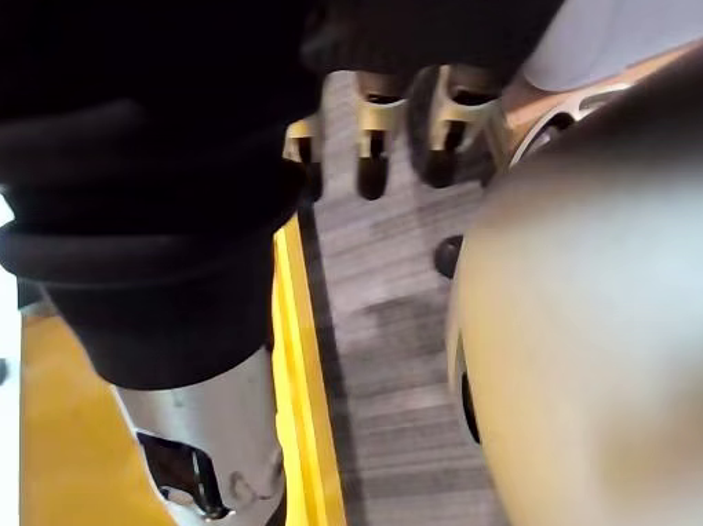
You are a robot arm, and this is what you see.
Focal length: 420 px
The spot at pixel (x=520, y=251) appears at a camera distance of 3.5 in.
Looking through the camera, the spot at pixel (x=700, y=280) is about 2.7 in away.
The spot at pixel (x=258, y=332) sits 2.4 in from the camera.
Seen from the camera, of the spot at pixel (x=579, y=193) and the spot at pixel (x=484, y=92) the further one is the spot at pixel (x=484, y=92).
